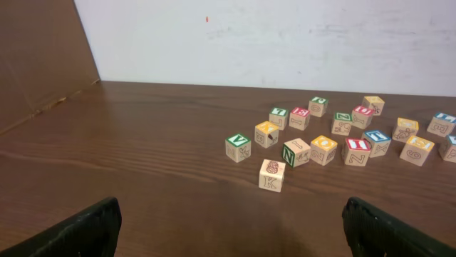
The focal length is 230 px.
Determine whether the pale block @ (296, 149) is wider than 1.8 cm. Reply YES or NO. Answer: YES
